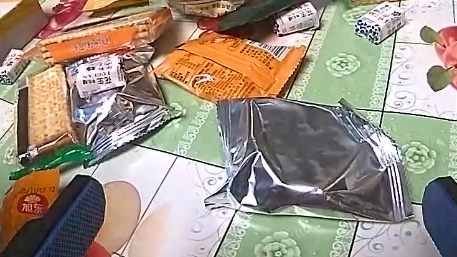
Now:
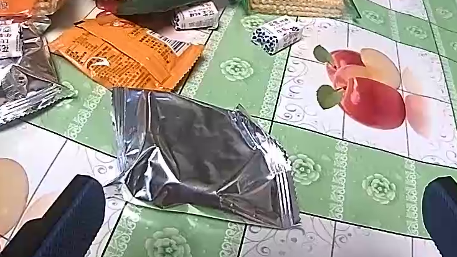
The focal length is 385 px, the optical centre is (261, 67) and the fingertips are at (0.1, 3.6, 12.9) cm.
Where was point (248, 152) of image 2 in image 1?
[354, 146]
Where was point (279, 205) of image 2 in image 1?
[390, 198]
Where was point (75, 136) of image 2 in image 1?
[184, 152]
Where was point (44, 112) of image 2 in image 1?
[154, 134]
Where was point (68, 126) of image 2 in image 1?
[177, 143]
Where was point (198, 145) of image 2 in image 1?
[301, 145]
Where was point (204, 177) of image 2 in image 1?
[309, 176]
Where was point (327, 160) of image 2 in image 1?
[442, 144]
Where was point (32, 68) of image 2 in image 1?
[137, 94]
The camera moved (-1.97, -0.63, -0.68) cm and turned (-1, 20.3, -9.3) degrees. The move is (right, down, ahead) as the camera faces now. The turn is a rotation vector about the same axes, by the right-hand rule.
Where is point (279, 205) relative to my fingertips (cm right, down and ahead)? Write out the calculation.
Match in image 1: (390, 198)
Lens distortion: too large to triangulate
Depth by eye: about 18.1 cm
Right of the camera: about 0.9 cm
Down from the camera: about 6.8 cm
From the fingertips = (right, down, depth) - fingertips = (0.9, 6.8, 18.1) - (0.1, 3.6, 12.9) = (0.8, 3.2, 5.2) cm
Between the fingers? no
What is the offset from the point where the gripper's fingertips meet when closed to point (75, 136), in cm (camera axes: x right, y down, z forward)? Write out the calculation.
Match in image 1: (184, 152)
Lens distortion: too large to triangulate
Depth by eye: about 19.3 cm
Right of the camera: about -10.4 cm
Down from the camera: about 3.8 cm
From the fingertips = (right, down, depth) - fingertips = (-10.4, 3.8, 19.3) - (0.1, 3.6, 12.9) = (-10.5, 0.2, 6.4) cm
Between the fingers? no
